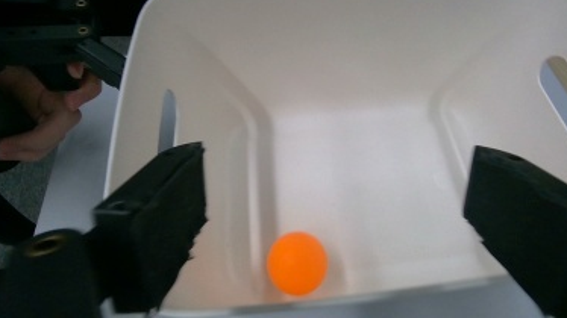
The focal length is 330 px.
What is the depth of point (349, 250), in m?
0.261
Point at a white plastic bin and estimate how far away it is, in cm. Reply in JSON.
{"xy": [341, 70], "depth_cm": 28.3}
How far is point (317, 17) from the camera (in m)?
0.233
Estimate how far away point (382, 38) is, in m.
0.260
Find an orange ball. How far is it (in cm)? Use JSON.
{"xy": [297, 258], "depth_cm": 22.7}
